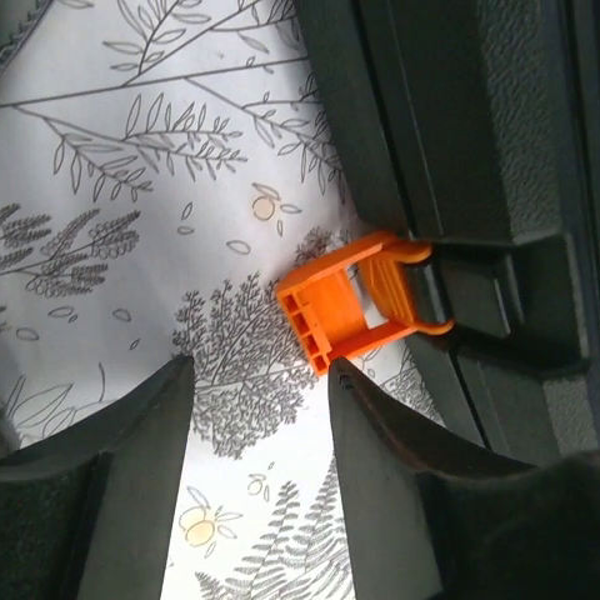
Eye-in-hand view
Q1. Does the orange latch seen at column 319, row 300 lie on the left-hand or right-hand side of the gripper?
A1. right

